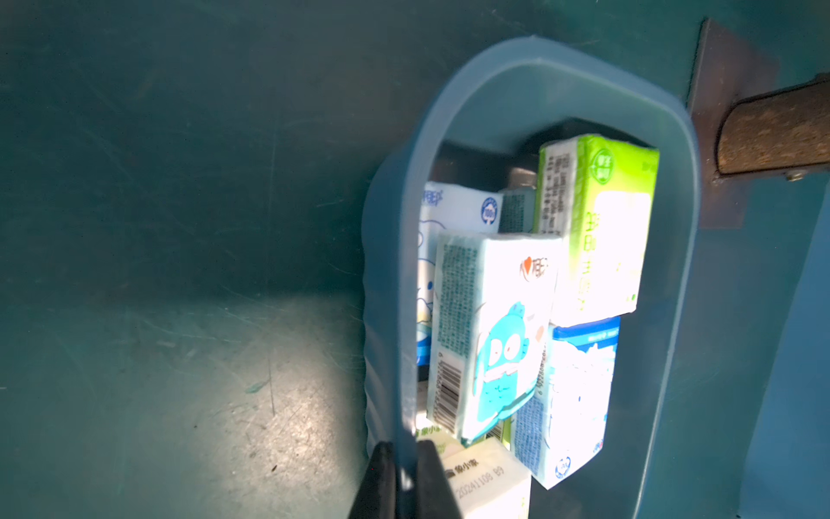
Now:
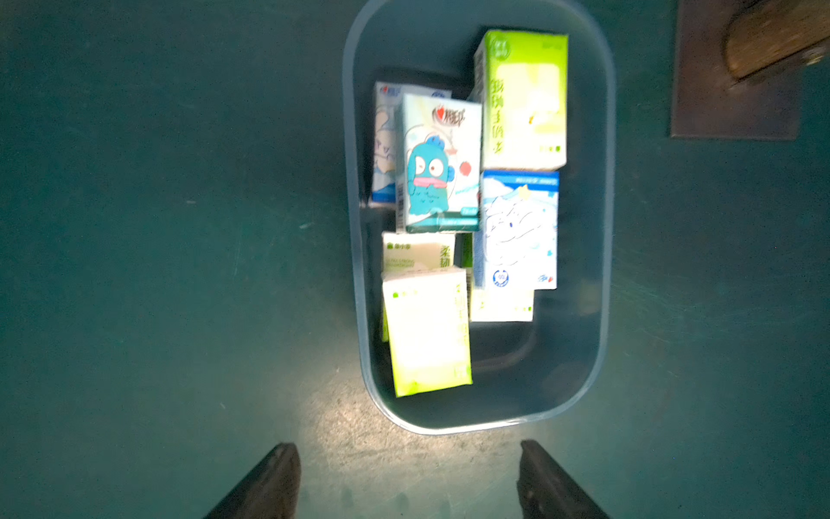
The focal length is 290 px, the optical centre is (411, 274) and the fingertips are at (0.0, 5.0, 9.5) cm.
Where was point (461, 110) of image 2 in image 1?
[546, 256]
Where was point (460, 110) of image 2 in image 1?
[546, 255]
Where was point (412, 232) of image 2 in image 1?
[469, 445]
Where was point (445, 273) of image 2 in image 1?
[509, 486]
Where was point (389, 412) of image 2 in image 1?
out of view
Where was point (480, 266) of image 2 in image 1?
[536, 447]
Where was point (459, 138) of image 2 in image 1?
[538, 293]
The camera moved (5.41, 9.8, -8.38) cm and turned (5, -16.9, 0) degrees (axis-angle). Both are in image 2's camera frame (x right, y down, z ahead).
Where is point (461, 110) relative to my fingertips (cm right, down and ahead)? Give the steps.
Match in image 1: (546, 256)
Lens distortion: small
With the camera's turn undone = (546, 256) rotated by (-5, 16.9, 0) degrees = (670, 280)
Parallax in x = 670 - 461 = 209 px
Pixels from centre = 670 - 411 = 259 px
Depth = (focal length * move right - pixels from centre * move ahead) / parallax = (290 * 5.41 - 259 * (-8.38)) / 209 = (1568.9 - (-2170.42)) / 209 = 3739.32 / 209 = 17.9 cm
Right of the camera ~ 3.1 cm
Down from the camera ~ -9.5 cm
From the fingertips = (right, down, depth) - fingertips = (3.1, -9.5, 17.9) - (0.0, 5.0, 9.5) = (3.1, -14.5, 8.4) cm
Between the fingers? no
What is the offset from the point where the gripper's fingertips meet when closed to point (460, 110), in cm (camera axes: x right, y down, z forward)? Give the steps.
Match in image 1: (546, 255)
Lens distortion: small
With the camera's turn undone = (546, 255) rotated by (-5, 16.9, 0) degrees = (670, 279)
Parallax in x = 670 - 460 = 210 px
Pixels from centre = 670 - 411 = 259 px
Depth = (focal length * move right - pixels from centre * move ahead) / parallax = (290 * 5.41 - 259 * (-8.38)) / 210 = (1568.9 - (-2170.42)) / 210 = 3739.32 / 210 = 17.8 cm
Right of the camera ~ 3.1 cm
Down from the camera ~ -9.5 cm
From the fingertips = (right, down, depth) - fingertips = (3.1, -9.5, 17.8) - (0.0, 5.0, 9.5) = (3.1, -14.5, 8.3) cm
Between the fingers? no
